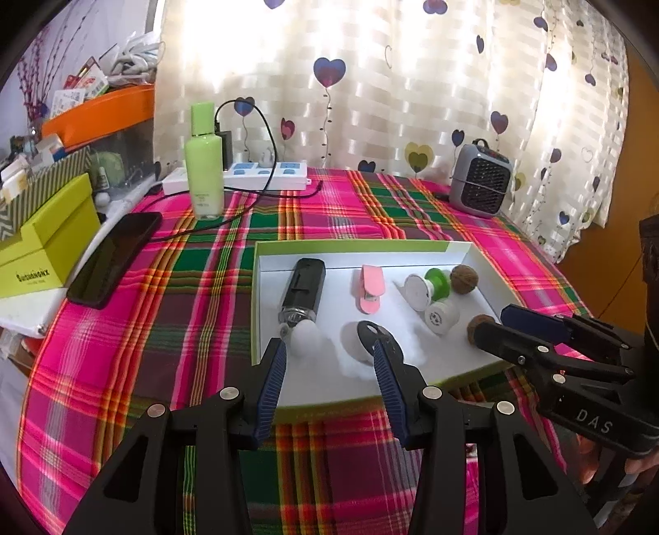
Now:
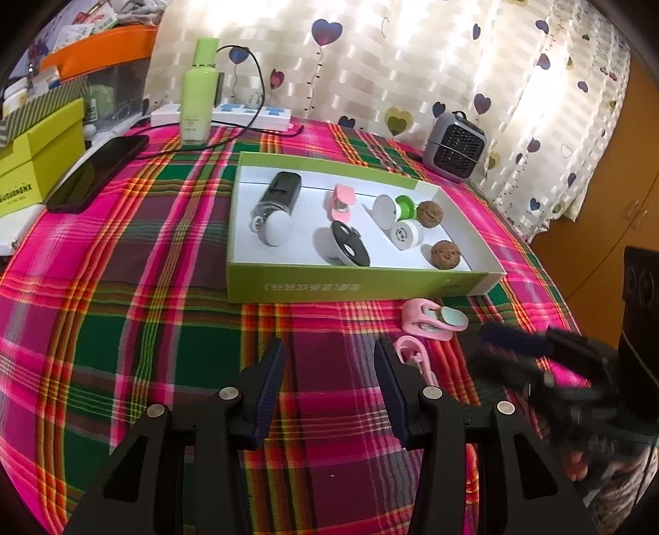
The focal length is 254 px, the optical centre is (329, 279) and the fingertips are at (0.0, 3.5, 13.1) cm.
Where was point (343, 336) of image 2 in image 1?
[376, 447]
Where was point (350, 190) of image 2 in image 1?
[378, 272]
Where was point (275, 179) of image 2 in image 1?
[296, 272]
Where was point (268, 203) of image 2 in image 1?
[291, 310]
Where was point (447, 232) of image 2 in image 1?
[483, 294]
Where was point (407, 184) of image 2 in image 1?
[437, 247]
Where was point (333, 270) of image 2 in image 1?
[363, 397]
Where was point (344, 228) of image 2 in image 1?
[373, 328]
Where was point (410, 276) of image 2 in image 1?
[444, 382]
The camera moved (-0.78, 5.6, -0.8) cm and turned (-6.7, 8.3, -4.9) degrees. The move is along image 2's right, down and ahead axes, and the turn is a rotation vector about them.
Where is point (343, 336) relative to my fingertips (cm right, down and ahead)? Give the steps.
Same point in image 1: (376, 447)
Lens distortion: too large to triangulate
Estimated depth ≈ 15.6 cm
Right of the camera = (x - centre x) * depth / focal length = (343 - 329) * 15.6 / 254 = 0.9 cm
Down from the camera = (y - centre y) * depth / focal length = (336 - 279) * 15.6 / 254 = 3.5 cm
Offset = (right, down, depth) - fingertips = (0.9, 3.5, 15.6) - (0.0, 3.5, 13.1) = (0.9, 0.0, 2.5) cm
Is that point where the fingertips would close? no
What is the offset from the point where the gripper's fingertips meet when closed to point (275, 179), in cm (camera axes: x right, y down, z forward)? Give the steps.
Same point in image 1: (296, 272)
Lens distortion: too large to triangulate
Estimated depth ≈ 21.2 cm
Right of the camera ≈ -4.8 cm
Down from the camera ≈ -9.0 cm
Offset = (right, down, depth) - fingertips = (-4.8, -9.0, 21.2) - (0.0, 3.5, 13.1) = (-4.8, -12.5, 8.1) cm
Is that point where the fingertips would close? no
